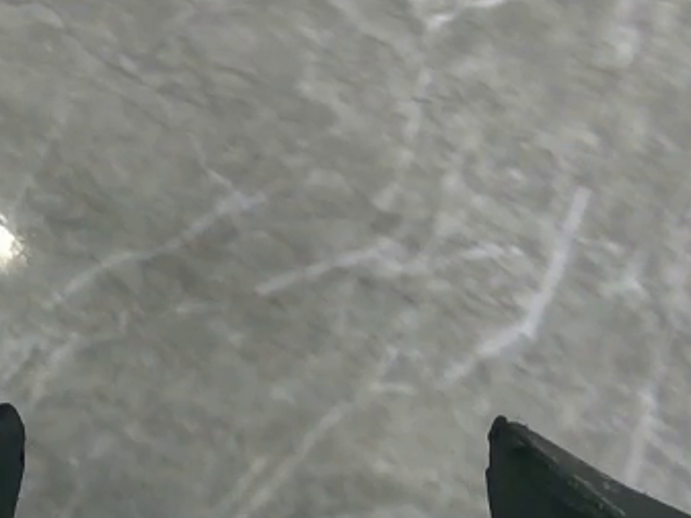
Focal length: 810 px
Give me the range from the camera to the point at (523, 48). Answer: 49.4 cm
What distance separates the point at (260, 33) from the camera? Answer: 41.5 cm
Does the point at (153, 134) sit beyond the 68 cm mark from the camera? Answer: nope
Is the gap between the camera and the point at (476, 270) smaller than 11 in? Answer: nope
